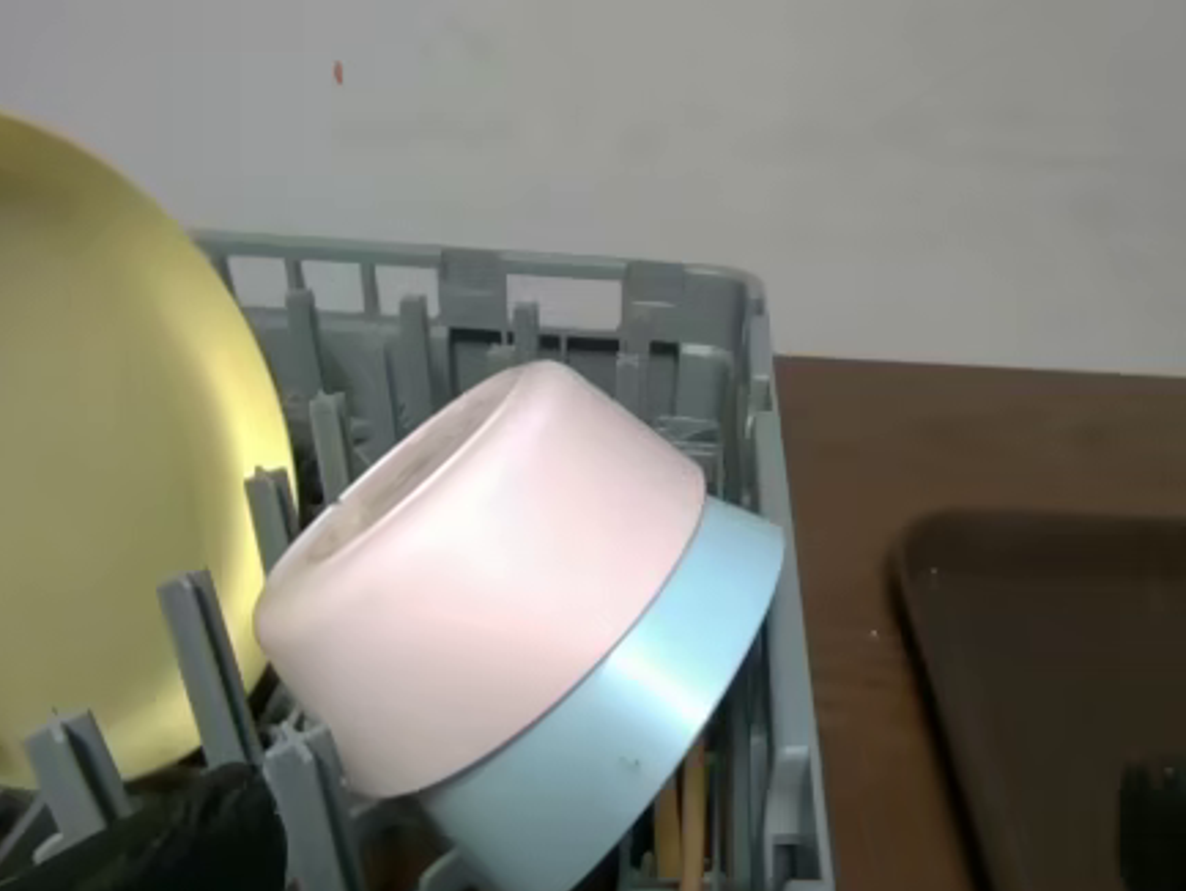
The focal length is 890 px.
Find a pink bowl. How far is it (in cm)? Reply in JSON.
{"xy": [467, 585], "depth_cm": 18.0}
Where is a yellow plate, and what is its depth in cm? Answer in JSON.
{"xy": [45, 426], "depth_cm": 26.2}
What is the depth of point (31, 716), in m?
0.237
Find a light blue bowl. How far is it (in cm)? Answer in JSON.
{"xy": [538, 810], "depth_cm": 18.6}
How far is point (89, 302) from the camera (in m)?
0.279
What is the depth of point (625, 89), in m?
0.534
